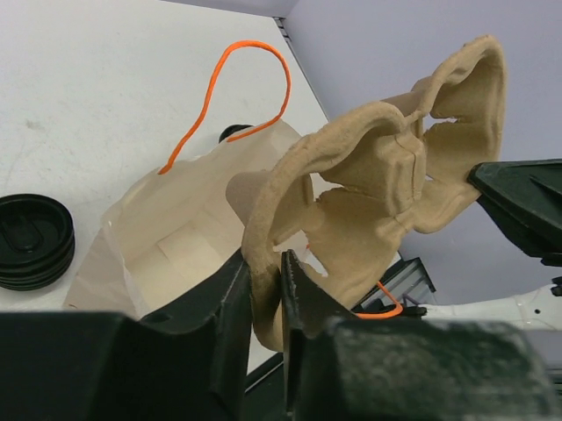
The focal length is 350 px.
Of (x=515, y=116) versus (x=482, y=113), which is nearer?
(x=482, y=113)

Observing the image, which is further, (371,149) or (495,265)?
(495,265)

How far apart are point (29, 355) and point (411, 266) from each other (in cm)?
89.7

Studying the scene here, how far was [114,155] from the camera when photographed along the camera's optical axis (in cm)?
51.1

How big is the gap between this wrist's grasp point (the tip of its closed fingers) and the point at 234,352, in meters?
0.057

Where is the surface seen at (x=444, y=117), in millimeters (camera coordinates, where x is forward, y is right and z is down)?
(228, 110, -65)

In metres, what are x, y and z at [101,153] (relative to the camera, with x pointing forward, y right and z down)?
(0.501, -0.260, -0.090)

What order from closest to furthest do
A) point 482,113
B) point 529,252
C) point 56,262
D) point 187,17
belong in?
point 482,113
point 529,252
point 56,262
point 187,17

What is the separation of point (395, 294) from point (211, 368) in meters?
0.776

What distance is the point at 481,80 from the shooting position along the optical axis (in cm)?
20.7

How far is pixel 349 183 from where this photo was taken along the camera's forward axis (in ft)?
0.606

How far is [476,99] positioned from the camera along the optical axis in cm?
21.4

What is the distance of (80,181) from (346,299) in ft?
1.416

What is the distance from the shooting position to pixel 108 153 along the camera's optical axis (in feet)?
1.663

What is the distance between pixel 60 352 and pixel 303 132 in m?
0.785

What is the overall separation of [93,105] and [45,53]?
9.9 cm

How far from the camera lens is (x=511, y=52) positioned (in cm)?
61.3

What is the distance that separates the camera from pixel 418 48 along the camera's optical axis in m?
0.723

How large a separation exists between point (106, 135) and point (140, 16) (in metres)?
0.281

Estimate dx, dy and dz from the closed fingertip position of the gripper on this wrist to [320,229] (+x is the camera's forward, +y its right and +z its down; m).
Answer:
(0.054, 0.029, -0.008)

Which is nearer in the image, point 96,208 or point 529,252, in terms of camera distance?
point 529,252

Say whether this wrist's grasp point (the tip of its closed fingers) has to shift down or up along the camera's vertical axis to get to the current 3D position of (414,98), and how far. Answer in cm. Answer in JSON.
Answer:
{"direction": "up", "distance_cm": 7.5}

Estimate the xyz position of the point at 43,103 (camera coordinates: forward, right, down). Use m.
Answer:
(0.478, -0.330, -0.155)

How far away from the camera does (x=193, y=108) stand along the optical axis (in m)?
0.632

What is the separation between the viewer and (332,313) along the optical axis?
0.257 feet

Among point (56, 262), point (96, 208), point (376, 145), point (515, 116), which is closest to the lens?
point (376, 145)

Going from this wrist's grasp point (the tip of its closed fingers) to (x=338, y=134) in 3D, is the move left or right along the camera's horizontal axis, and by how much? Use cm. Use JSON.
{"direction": "right", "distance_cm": 2.7}
